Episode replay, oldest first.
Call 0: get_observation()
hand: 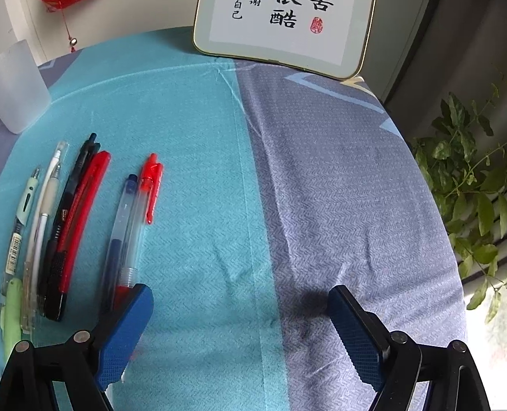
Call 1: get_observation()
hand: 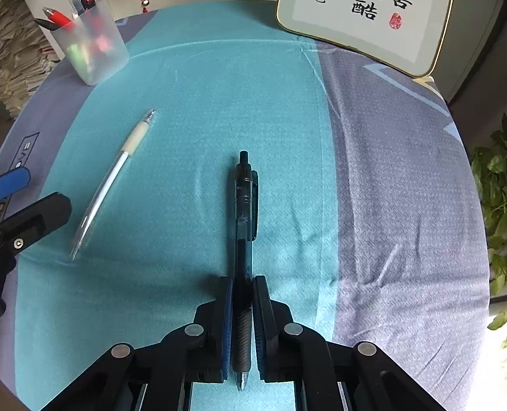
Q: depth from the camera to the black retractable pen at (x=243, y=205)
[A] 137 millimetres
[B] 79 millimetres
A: [A]
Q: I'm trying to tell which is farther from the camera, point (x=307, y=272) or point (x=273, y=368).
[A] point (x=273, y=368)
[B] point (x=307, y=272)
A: [B]
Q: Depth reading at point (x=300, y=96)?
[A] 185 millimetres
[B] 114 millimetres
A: [A]
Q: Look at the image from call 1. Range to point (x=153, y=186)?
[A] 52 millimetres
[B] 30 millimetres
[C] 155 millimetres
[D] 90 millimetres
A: [C]
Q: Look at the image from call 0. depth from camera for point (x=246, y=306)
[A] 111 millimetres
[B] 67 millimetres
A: [A]
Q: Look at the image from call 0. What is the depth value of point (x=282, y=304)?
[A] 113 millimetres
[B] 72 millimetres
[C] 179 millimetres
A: [A]
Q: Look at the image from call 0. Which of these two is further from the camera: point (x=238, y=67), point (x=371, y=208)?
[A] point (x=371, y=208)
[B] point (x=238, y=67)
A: [B]
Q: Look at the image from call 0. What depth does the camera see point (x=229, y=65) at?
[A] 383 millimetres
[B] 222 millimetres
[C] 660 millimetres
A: [B]
